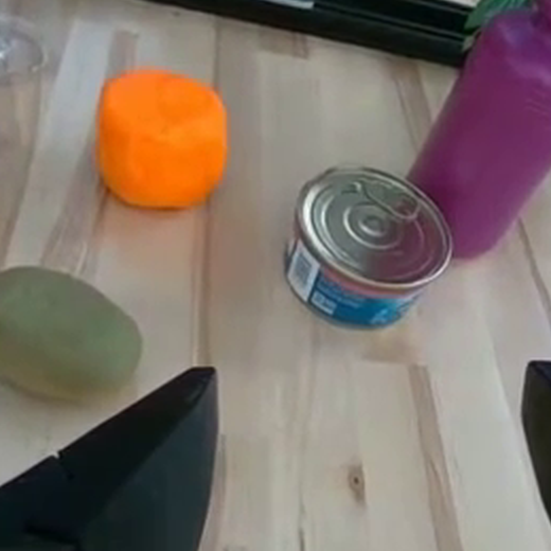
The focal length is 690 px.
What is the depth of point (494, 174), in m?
0.378
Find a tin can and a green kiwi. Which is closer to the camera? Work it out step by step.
Tin can: at (367, 244), depth ~ 35.8 cm
Green kiwi: at (54, 329), depth ~ 27.7 cm
Comparison: 27.7 < 35.8
Answer: green kiwi
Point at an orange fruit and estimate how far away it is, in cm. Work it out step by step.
Location: (160, 138)
Edge pixels: (162, 70), (162, 208)
Apparent size = 208 - 70 = 138 px
Actual size ~ 7.4 cm
Depth = focal length * actual size / apparent size = 690 * 7.4 / 138 = 37.0 cm
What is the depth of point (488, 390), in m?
0.375
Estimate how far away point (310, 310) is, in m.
0.373
